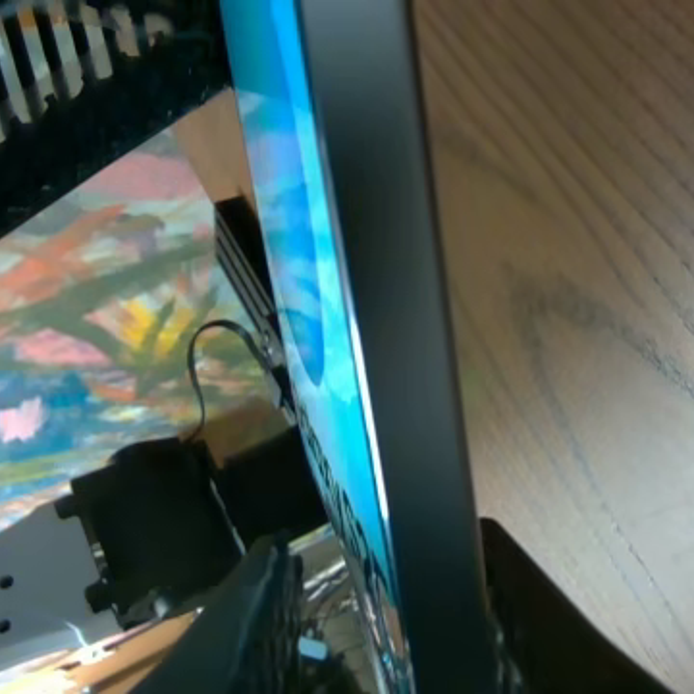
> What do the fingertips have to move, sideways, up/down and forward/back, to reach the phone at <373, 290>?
right: 0.1 inches, up: 2.2 inches and back: 1.1 inches
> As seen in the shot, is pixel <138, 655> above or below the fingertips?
below
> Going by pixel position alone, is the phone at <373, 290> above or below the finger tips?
above
